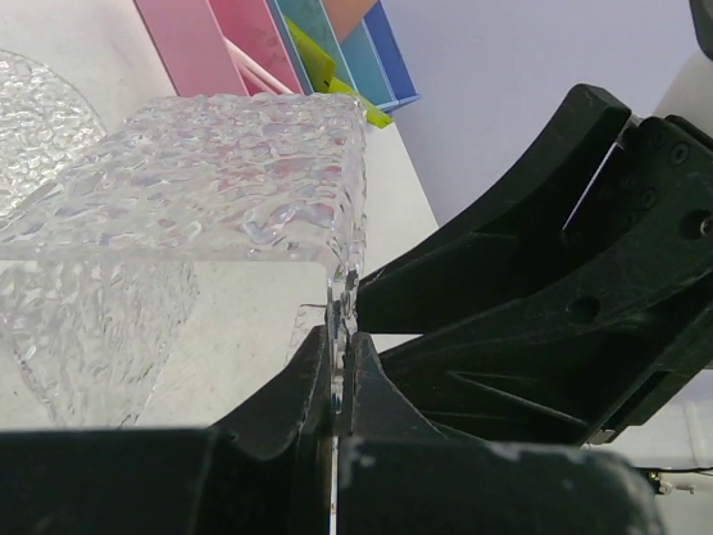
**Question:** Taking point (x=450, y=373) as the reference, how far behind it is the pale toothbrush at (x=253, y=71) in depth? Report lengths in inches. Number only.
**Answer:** 11.0

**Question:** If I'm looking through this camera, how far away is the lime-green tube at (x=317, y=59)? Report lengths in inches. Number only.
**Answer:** 18.9

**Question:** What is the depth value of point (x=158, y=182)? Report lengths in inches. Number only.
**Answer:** 5.2

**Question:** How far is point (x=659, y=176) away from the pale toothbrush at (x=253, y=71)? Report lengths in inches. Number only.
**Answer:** 14.4

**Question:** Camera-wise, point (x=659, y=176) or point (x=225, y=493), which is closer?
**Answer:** point (x=225, y=493)

